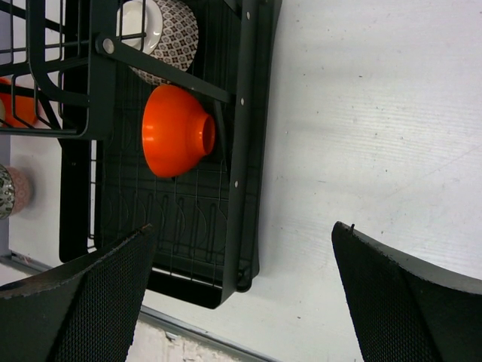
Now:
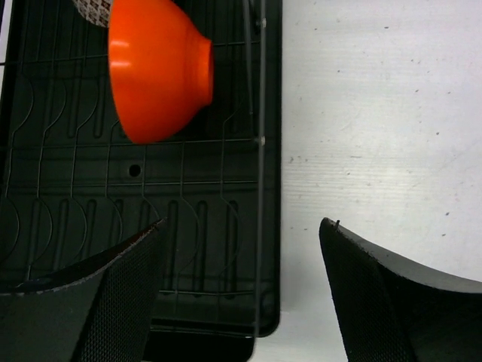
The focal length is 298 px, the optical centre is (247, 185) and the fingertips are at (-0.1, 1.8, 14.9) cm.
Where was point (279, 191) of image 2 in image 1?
[258, 205]
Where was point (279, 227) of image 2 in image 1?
[257, 226]
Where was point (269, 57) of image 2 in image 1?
[257, 107]
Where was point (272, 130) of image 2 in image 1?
[257, 162]
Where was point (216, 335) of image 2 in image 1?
[212, 287]
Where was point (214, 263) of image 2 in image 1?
[218, 243]
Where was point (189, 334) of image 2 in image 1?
[198, 284]
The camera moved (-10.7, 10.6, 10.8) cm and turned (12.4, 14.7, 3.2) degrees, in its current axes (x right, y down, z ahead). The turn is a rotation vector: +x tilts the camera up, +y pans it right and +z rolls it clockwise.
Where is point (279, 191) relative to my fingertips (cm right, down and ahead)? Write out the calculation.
Match in image 1: (258, 205)
Lens distortion: small
With the camera's turn undone = (258, 205) rotated by (-12.4, -14.7, -3.2) degrees = (182, 275)
Parallax in x = 182 - 279 = -97 px
Pixels from centre = 182 - 247 = -65 px
Depth = (focal length * move right - pixels from centre * move ahead) / parallax = (298 * (-10.7) - (-65) * 10.8) / (-97) = (-3188.6 - (-702)) / (-97) = -2486.6 / (-97) = 25.6 cm
Right of the camera = (x - centre x) * depth / focal length = (279 - 247) * 25.6 / 298 = 2.7 cm
Down from the camera = (y - centre y) * depth / focal length = (191 - 185) * 25.6 / 298 = 0.5 cm
Offset = (right, down, depth) - fingertips = (2.7, 0.5, 25.6) - (-0.1, 1.8, 14.9) = (2.8, -1.3, 10.7) cm
Between the fingers? no
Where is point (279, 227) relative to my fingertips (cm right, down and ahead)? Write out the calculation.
Match in image 1: (257, 226)
Lens distortion: small
With the camera's turn undone = (257, 226) rotated by (-12.4, -14.7, -3.2) degrees = (182, 299)
Parallax in x = 182 - 279 = -97 px
Pixels from centre = 182 - 247 = -65 px
Depth = (focal length * move right - pixels from centre * move ahead) / parallax = (298 * (-10.7) - (-65) * 10.8) / (-97) = (-3188.6 - (-702)) / (-97) = -2486.6 / (-97) = 25.6 cm
Right of the camera = (x - centre x) * depth / focal length = (279 - 247) * 25.6 / 298 = 2.7 cm
Down from the camera = (y - centre y) * depth / focal length = (227 - 185) * 25.6 / 298 = 3.6 cm
Offset = (right, down, depth) - fingertips = (2.7, 3.6, 25.6) - (-0.1, 1.8, 14.9) = (2.8, 1.8, 10.7) cm
Between the fingers? no
